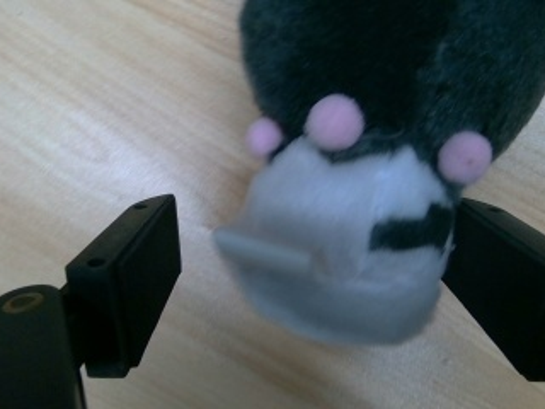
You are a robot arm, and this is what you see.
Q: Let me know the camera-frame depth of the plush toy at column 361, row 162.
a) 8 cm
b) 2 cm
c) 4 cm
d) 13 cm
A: a
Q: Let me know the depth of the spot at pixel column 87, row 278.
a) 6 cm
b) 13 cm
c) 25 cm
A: a
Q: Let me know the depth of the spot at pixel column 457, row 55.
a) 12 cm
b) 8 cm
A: b
